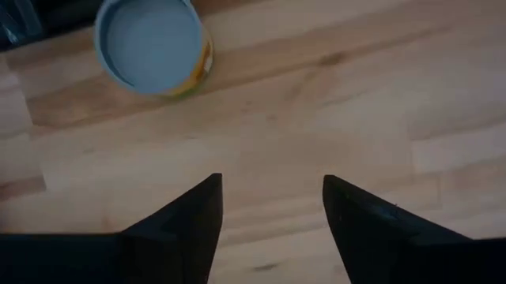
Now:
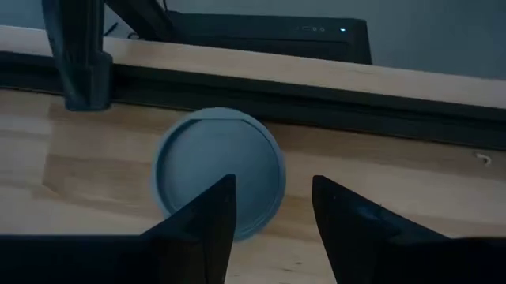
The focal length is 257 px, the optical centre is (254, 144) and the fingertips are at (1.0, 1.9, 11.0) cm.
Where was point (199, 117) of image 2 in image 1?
[117, 1]
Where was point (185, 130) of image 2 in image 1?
[113, 17]
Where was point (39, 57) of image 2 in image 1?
out of view
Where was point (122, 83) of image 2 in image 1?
[46, 7]
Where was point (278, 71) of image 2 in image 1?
out of view
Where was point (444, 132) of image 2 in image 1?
out of view
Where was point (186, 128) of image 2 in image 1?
[113, 16]
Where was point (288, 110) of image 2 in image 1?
out of view
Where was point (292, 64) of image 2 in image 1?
out of view
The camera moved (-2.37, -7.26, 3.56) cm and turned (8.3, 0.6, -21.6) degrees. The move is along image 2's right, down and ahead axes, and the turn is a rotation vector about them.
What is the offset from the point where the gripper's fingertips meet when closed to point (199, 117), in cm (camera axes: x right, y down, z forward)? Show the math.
Match in image 1: (117, 1)
Lens distortion: small
Corrected for the turn = (117, 1) rotated by (-8.3, -0.6, 21.6) degrees = (176, 8)
Shift in y = 8 - 117 = -109 px
Pixels from centre = 8 - 144 = -136 px
Depth = (focal length * move down - pixels from centre * move ahead) / shift = (257 * (-7.26) - (-136) * 3.56) / (-109) = (-1865.82 - (-484.16)) / (-109) = -1381.66 / (-109) = 12.7 cm
Right of the camera = (x - centre x) * depth / focal length = (199 - 254) * 12.7 / 257 = -2.7 cm
Down from the camera = (y - centre y) * depth / focal length = (117 - 144) * 12.7 / 257 = -1.3 cm
Offset = (right, down, depth) - fingertips = (-2.7, -1.3, 12.7) - (1.0, 1.9, 11.0) = (-3.7, -3.2, 1.7) cm
Between the fingers? no
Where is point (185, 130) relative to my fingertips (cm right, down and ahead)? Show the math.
Match in image 1: (113, 17)
Lens distortion: small
Corrected for the turn = (113, 17) rotated by (-8.3, -0.6, 21.6) degrees = (166, 20)
Shift in y = 20 - 130 = -110 px
Pixels from centre = 20 - 144 = -124 px
Depth = (focal length * move down - pixels from centre * move ahead) / shift = (257 * (-7.26) - (-124) * 3.56) / (-110) = (-1865.82 - (-441.44)) / (-110) = -1424.38 / (-110) = 12.9 cm
Right of the camera = (x - centre x) * depth / focal length = (185 - 254) * 12.9 / 257 = -3.5 cm
Down from the camera = (y - centre y) * depth / focal length = (130 - 144) * 12.9 / 257 = -0.7 cm
Offset = (right, down, depth) - fingertips = (-3.5, -0.7, 12.9) - (1.0, 1.9, 11.0) = (-4.5, -2.6, 1.9) cm
Between the fingers? no
